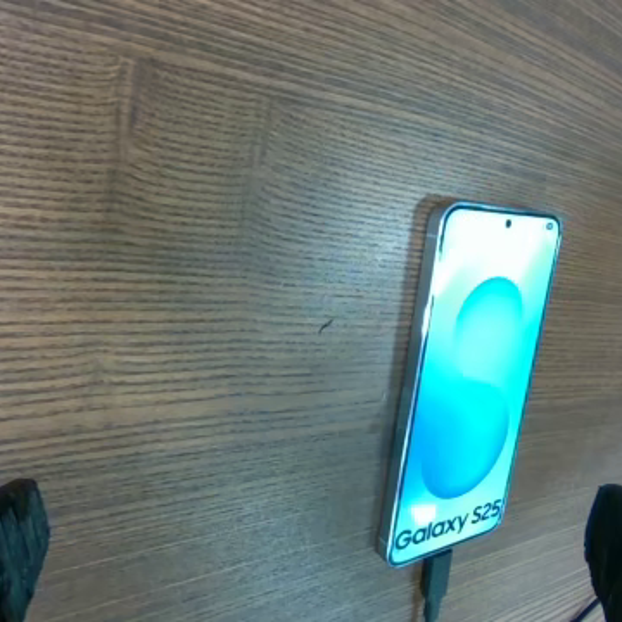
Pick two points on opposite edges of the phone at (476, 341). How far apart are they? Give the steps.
Actual size ~ 14.4 cm
Endpoints: (443, 549), (498, 208)
Size in the image = sqrt((498 - 443)**2 + (549 - 208)**2) = 345 px
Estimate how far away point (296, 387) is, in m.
0.182
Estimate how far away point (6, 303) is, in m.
0.127
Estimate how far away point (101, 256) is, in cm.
13.7
